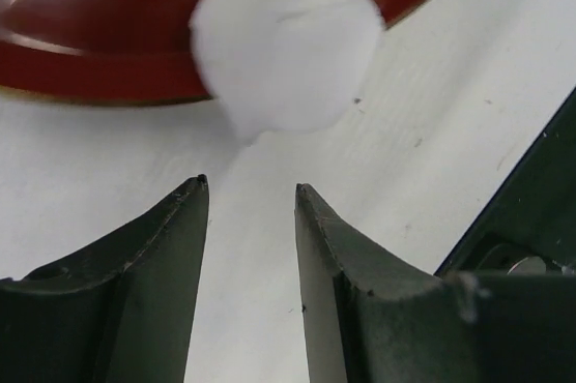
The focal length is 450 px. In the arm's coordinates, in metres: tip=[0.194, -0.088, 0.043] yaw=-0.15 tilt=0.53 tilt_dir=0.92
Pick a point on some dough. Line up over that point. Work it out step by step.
Dough: at (287, 21)
Spot straight below the gripper: (227, 143)
Offset right in the picture: about 0.014 m
Offset up in the picture: about 0.055 m
Picture right, in the arm's axes = (cos(yaw), sin(yaw)) = (cos(-0.15), sin(-0.15)) = (0.989, -0.149)
Picture up, in the arm's axes = (-sin(yaw), cos(yaw)) = (0.149, 0.989)
Move = offset right * picture right + offset up * picture up = 0.014 * (0.989, -0.149) + 0.055 * (0.149, 0.989) = (0.022, 0.052) m
New position = tip + move = (0.194, -0.088) + (0.022, 0.052) = (0.216, -0.036) m
Length of the move = sqrt(0.022^2 + 0.052^2) = 0.056 m
Lined up to begin with (within 0.02 m)? 0.056 >= 0.02, so no
